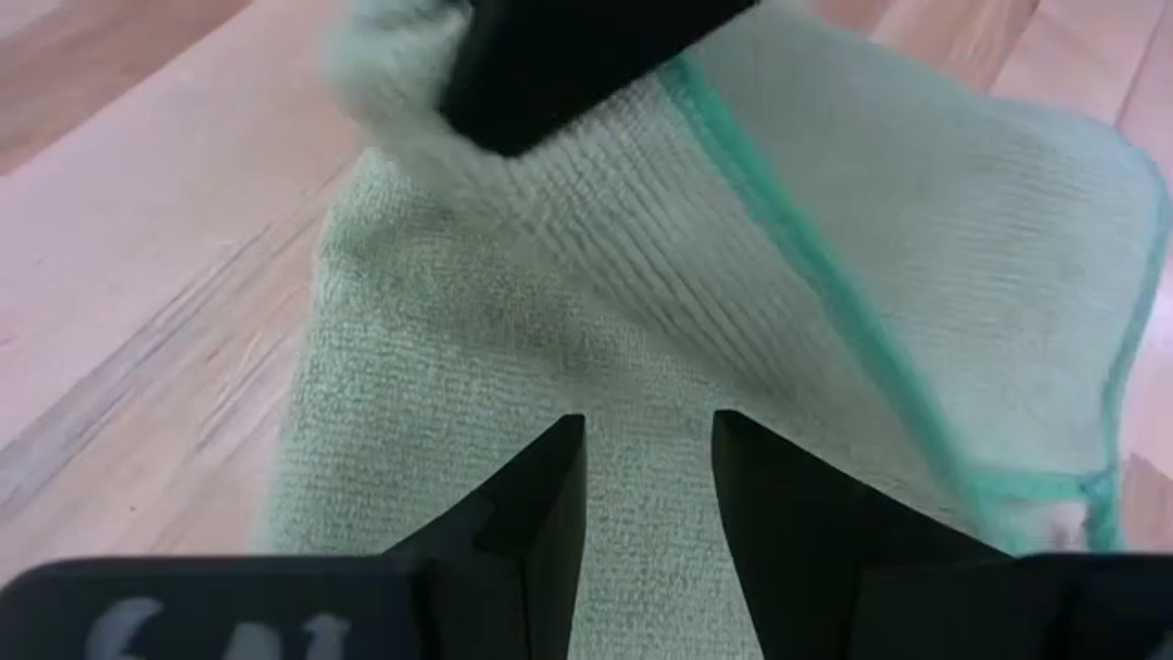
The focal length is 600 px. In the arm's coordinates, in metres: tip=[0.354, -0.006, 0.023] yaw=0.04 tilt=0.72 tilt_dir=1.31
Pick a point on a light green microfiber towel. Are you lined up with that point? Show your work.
Light green microfiber towel: at (833, 246)
Going straight down, the gripper lands at: (606, 458)
Offset right in the picture ≈ 0.065 m
Offset up in the picture ≈ 0.059 m
Picture right, in the arm's axes = (cos(yaw), sin(yaw)) = (cos(0.04), sin(0.04)) = (0.999, 0.040)
Picture up, in the arm's axes = (-sin(yaw), cos(yaw)) = (-0.040, 0.999)
Move = offset right × picture right + offset up × picture up = 0.065 × (0.999, 0.040) + 0.059 × (-0.040, 0.999) = (0.063, 0.062) m
Target = tip + move = (0.354, -0.006) + (0.063, 0.062) = (0.417, 0.056) m
Distance to move = √(0.063² + 0.062²) = 0.088 m
Lined up (within 0.02 m)? 0.088 ≥ 0.02, so no
